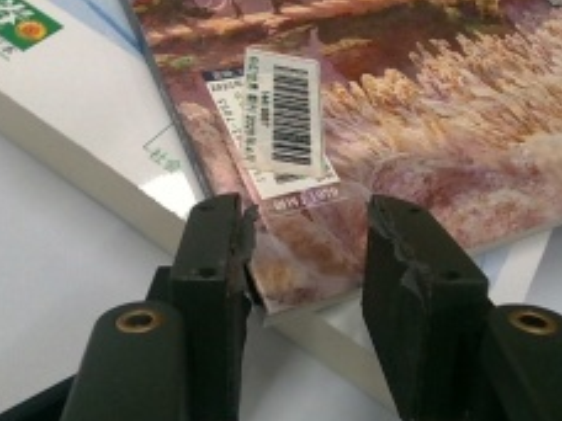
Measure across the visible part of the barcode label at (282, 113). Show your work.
True size ≈ 1.9 cm
Edges: (245, 113), (319, 113)
Size in the image = 319 - 245 = 74 px
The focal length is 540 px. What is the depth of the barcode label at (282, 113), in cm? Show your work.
Distance = focal length · true size / size in the image = 540 · 1.9 / 74 = 13.9 cm
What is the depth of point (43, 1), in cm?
14.5
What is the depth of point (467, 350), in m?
0.076
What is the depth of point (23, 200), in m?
0.132
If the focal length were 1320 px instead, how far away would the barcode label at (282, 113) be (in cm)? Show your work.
Distance = focal length · true size / size in the image = 1320 · 1.9 / 74 = 33.9 cm
